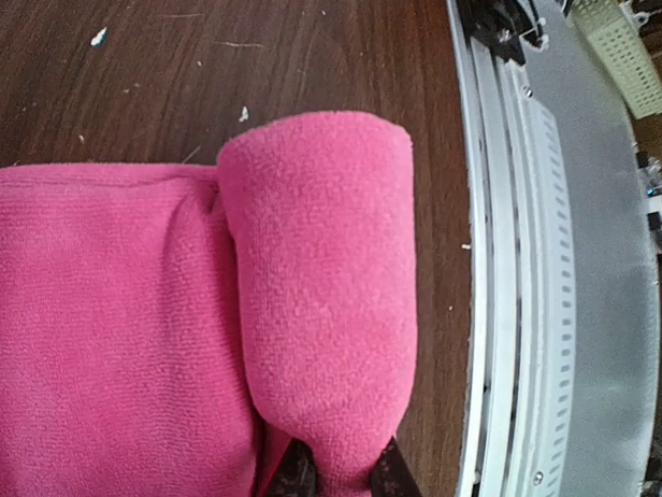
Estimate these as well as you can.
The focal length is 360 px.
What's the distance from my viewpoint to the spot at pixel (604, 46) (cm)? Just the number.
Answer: 40.1
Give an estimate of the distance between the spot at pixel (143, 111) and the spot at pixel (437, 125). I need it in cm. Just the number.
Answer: 13.9
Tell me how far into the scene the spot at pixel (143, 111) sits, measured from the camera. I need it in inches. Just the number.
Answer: 4.1
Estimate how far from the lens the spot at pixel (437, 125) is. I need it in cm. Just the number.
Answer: 17.5
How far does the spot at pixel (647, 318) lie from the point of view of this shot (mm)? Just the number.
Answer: 373
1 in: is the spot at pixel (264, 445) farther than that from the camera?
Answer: Yes.
